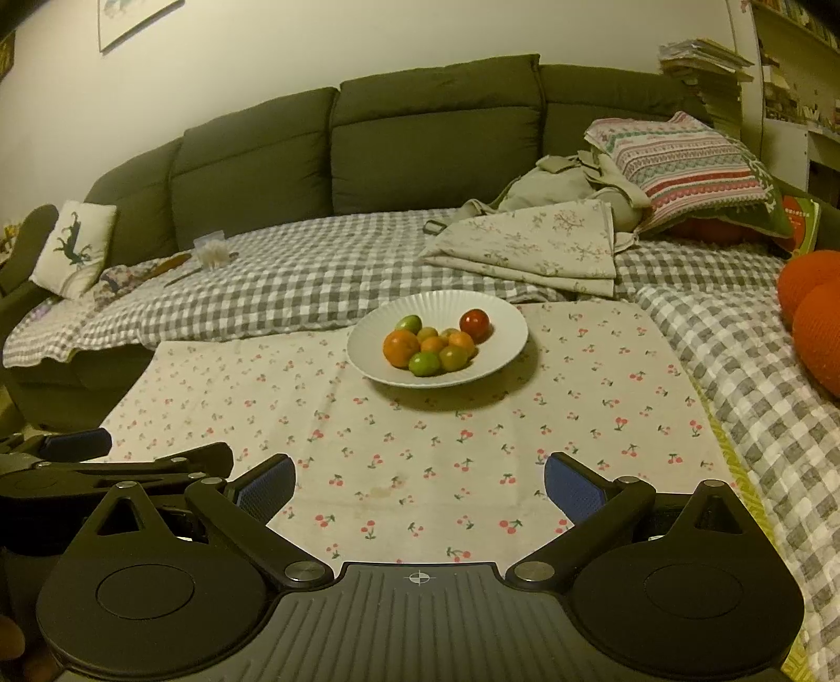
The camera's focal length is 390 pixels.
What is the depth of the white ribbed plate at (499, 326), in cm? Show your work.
True span ≈ 21.2 cm
Opposite edges: (345, 349), (529, 330)
Span in the image = √((529 − 345)² + (349 − 330)²) = 185 px
Depth = focal length × true span ÷ span in the image = 390 × 21.2 ÷ 185 = 44.7 cm
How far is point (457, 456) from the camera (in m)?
0.347
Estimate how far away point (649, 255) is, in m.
0.541
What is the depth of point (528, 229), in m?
0.646
